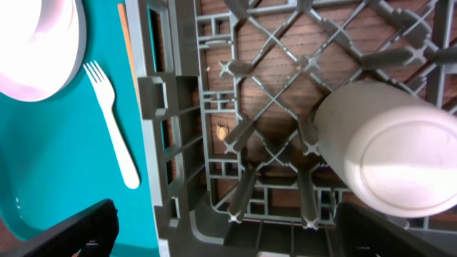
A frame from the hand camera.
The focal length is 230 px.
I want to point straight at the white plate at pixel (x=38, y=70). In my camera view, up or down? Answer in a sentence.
For pointing at the white plate at pixel (x=38, y=70), the required shift in the wrist image is up.
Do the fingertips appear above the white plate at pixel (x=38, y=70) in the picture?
No.
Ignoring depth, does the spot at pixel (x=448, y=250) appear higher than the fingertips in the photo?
No.
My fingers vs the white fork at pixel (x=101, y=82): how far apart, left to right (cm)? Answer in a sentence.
In the left-right direction, the white fork is displaced from the claw by 15.0 centimetres left.
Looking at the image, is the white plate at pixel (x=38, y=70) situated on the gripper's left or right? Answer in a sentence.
Relative to my fingers, the white plate at pixel (x=38, y=70) is on my left.
